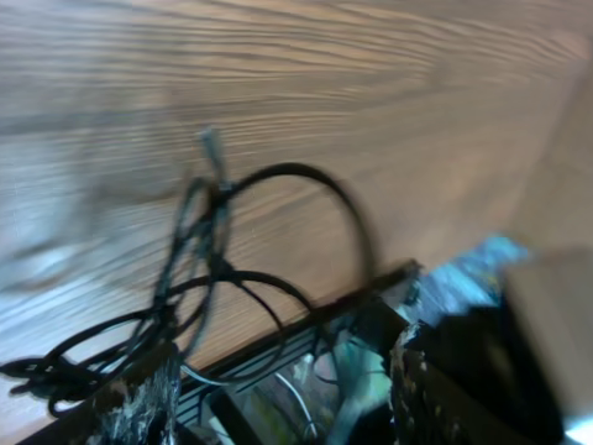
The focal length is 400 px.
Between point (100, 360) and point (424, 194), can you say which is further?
point (424, 194)

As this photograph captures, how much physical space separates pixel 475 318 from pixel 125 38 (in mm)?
234

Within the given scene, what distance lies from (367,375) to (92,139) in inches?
16.95

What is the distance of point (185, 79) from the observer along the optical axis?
26.7 cm

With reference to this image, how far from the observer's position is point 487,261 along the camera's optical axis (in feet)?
3.44

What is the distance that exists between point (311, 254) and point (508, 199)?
0.60 meters

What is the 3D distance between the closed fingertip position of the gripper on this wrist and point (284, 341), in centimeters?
41.9

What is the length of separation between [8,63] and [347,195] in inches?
13.15

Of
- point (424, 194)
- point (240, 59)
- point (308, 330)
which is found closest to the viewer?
point (240, 59)

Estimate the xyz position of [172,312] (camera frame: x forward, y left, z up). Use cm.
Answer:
(36.4, 11.3, -8.2)

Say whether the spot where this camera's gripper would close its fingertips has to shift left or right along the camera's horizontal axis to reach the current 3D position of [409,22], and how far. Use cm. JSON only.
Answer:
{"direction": "right", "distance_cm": 11.0}

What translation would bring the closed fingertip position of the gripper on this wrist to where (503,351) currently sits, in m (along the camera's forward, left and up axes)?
(0.048, -0.076, -0.012)

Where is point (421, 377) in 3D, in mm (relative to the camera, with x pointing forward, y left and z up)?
(76, -24, -29)

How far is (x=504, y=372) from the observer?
0.14m

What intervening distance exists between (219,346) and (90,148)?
0.27 meters

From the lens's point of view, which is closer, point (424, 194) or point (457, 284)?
point (424, 194)

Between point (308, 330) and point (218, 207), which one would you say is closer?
point (218, 207)

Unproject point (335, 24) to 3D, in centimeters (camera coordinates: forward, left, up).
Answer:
(32.6, -3.2, 16.2)

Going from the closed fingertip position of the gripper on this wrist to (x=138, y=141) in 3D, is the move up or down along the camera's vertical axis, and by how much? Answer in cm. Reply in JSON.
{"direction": "up", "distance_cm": 8.8}

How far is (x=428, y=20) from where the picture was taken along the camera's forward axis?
0.40 metres

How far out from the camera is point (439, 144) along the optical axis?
543 millimetres

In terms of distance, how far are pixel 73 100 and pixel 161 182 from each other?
0.08 meters

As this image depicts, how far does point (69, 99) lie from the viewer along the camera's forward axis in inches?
8.93

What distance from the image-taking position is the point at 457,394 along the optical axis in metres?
0.07

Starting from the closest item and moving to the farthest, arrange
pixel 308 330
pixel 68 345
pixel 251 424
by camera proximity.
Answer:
1. pixel 68 345
2. pixel 251 424
3. pixel 308 330

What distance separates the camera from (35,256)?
0.849 ft

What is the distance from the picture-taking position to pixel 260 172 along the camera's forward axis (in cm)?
35.3
